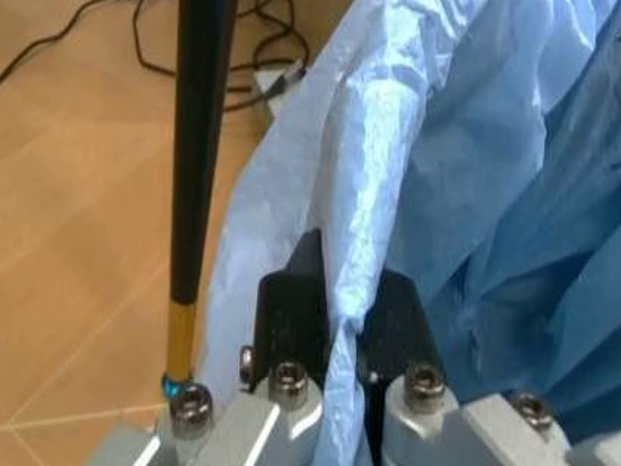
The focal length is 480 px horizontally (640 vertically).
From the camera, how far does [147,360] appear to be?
1.657 ft

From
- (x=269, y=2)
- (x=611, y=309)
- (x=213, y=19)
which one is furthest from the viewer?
(x=269, y=2)

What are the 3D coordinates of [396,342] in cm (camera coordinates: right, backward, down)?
(1.7, -9.3, 1.6)

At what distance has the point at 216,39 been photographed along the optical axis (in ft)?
1.068

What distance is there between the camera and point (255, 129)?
770 mm

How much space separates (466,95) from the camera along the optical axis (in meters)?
0.138

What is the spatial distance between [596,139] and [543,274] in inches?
1.62

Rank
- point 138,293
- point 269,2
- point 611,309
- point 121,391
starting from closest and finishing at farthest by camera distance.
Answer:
point 611,309, point 121,391, point 138,293, point 269,2

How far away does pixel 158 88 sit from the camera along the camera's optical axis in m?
0.809

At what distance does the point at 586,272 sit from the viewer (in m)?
0.173

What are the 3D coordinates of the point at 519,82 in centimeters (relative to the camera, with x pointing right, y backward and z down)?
(5.8, -13.6, -3.1)

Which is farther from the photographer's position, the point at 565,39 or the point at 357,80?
the point at 565,39

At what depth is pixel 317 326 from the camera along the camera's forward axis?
9.2cm

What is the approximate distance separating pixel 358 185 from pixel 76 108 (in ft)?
2.495

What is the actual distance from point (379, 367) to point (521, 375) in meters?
0.128

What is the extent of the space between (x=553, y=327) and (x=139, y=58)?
82.2 centimetres

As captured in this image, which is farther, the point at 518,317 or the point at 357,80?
the point at 518,317

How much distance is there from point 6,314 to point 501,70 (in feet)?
1.797

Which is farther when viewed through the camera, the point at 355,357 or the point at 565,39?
the point at 565,39

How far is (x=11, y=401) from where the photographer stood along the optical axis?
0.452 meters

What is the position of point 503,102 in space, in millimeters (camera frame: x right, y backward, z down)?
(54, -139, -27)

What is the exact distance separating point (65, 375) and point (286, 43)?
26.17 inches

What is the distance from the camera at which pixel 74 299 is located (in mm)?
533
